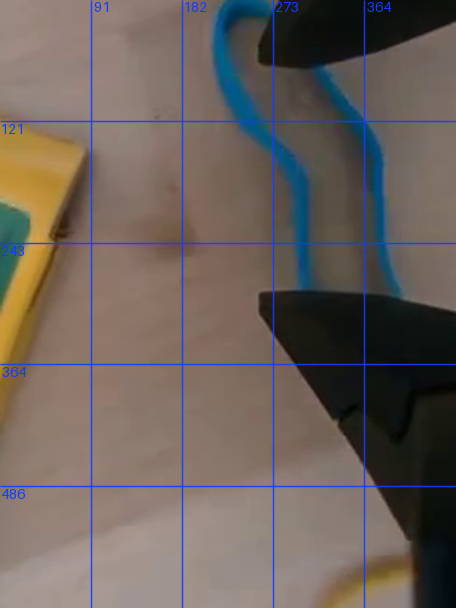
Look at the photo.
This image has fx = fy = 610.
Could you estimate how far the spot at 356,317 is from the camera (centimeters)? 8.5cm
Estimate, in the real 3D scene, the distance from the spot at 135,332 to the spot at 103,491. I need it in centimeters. 3.2cm
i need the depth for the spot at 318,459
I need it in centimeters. 12.9cm
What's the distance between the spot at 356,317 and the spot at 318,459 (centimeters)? 5.2cm
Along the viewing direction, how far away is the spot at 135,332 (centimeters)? 12.2cm
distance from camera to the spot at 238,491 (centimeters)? 12.8cm
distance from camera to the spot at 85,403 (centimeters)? 12.2cm
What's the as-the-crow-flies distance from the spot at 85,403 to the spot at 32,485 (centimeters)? 1.9cm
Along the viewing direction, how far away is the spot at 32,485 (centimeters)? 12.3cm
